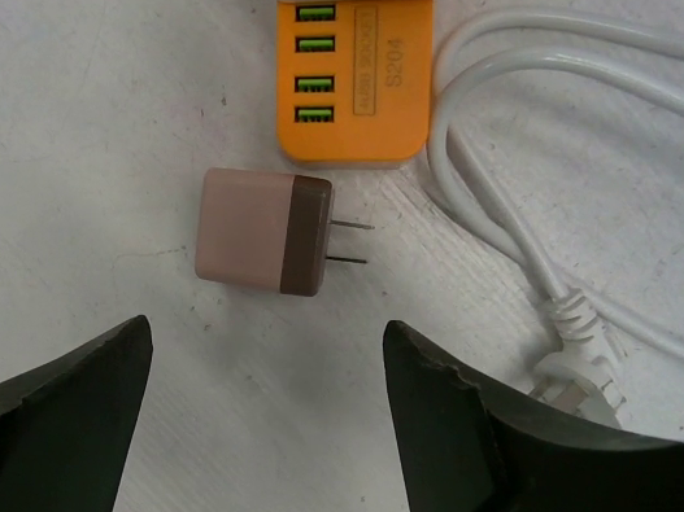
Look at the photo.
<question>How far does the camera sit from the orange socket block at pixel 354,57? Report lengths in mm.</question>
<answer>Close to 160 millimeters.</answer>
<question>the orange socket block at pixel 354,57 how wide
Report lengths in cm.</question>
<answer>I'd put it at 4.8 centimeters.</answer>
